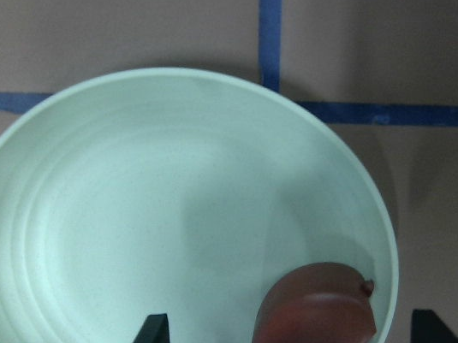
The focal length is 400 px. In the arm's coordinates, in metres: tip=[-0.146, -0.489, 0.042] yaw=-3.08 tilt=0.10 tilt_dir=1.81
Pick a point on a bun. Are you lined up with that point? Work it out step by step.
Bun: pixel (316, 323)
Going straight down, the gripper lands at: (284, 304)
Gap right in the picture ≈ 0.013 m
Gap up in the picture ≈ -0.006 m
Picture right, in the arm's axes = (cos(yaw), sin(yaw)) = (cos(-3.08), sin(-3.08)) = (-0.998, -0.062)
Picture up, in the arm's axes = (-sin(yaw), cos(yaw)) = (0.062, -0.998)
Move = gap right * picture right + gap up * picture up = 0.013 * (-0.998, -0.062) + (-0.006) * (0.062, -0.998) = (-0.013, 0.005) m
Goal = tip + move = (-0.146, -0.489) + (-0.013, 0.005) = (-0.159, -0.484) m
Length of the move = sqrt((-0.013)^2 + 0.005^2) = 0.014 m
Lined up (within 0.02 m)? 0.014 < 0.02, so yes
